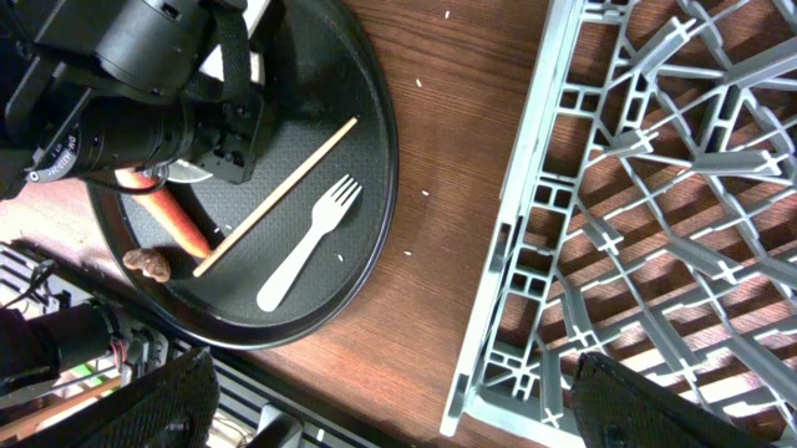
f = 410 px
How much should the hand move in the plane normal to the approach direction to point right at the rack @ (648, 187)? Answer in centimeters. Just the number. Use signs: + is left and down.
-17.4, 2.1
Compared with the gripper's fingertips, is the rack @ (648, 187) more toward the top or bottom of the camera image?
top
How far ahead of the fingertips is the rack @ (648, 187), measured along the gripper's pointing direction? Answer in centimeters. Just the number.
19.2
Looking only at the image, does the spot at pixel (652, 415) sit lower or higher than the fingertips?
lower
